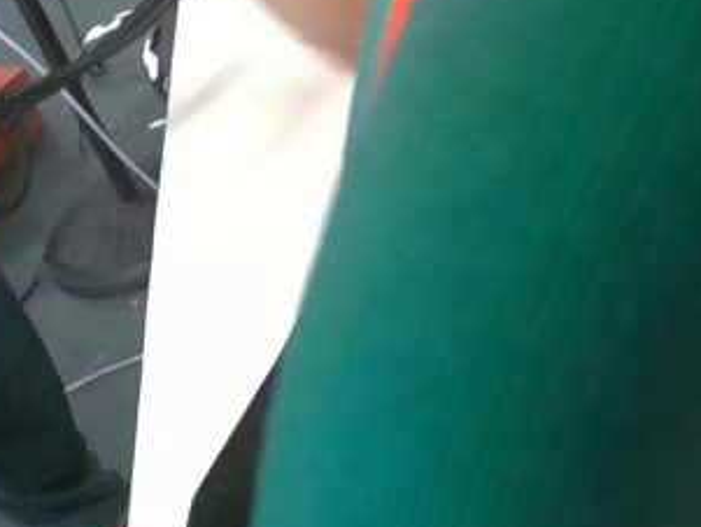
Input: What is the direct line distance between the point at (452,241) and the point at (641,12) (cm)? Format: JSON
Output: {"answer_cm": 1.7}
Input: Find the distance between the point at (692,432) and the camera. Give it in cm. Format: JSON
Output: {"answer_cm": 5.8}
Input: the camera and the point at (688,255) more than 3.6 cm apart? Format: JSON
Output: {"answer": true}
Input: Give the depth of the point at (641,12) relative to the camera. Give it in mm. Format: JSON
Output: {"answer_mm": 51}
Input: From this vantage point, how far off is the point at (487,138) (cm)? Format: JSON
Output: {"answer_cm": 5.5}
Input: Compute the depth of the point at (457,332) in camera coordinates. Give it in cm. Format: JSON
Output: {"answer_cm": 5.6}
